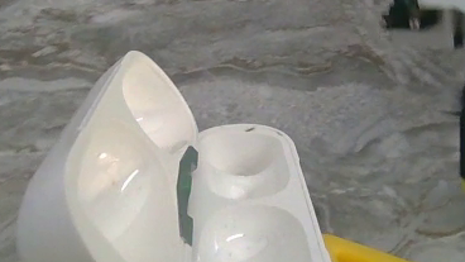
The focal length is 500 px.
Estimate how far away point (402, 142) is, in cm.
32.7
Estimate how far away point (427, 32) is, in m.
0.218
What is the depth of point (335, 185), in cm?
29.8
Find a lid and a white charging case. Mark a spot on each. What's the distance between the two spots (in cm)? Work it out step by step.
Lid: at (102, 222), depth: about 5.7 cm
White charging case: at (130, 237), depth: about 5.9 cm
Difference across the image: about 0.4 cm
Depth difference = 5.9 - 5.7 = 0.2 cm
Distance = sqrt(difference across the image^2 + depth difference^2) = sqrt(0.4^2 + 0.2^2) = 0.4 cm
